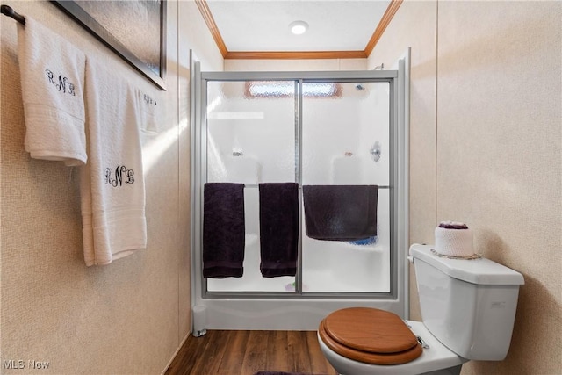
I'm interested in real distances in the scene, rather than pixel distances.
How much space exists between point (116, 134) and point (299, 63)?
2371 millimetres

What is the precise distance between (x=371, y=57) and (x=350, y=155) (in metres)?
1.33

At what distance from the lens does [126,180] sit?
89 cm

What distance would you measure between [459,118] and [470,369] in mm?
1105

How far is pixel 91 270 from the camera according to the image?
34.4 inches

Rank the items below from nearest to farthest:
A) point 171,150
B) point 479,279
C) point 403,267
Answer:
point 479,279 → point 171,150 → point 403,267

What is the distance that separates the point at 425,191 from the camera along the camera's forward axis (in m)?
1.53

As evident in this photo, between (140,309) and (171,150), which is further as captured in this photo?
(171,150)

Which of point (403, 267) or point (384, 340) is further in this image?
point (403, 267)

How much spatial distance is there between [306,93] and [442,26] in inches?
33.8

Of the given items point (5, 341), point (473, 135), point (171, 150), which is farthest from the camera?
point (171, 150)

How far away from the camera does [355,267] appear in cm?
193

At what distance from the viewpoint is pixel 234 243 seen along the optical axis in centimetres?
182

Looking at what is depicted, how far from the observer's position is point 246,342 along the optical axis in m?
1.73

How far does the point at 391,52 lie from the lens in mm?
2082

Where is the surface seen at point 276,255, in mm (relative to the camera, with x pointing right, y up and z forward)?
(-34, -469, 1822)

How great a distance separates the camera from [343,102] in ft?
6.26

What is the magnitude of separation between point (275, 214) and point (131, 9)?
4.30ft

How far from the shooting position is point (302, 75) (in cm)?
188

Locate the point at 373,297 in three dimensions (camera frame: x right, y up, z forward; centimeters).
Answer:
(67, -80, 190)

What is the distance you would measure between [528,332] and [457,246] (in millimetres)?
322

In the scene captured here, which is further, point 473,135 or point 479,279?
point 473,135

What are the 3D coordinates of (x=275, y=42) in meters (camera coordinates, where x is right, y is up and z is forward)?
(-0.06, 1.40, 2.53)
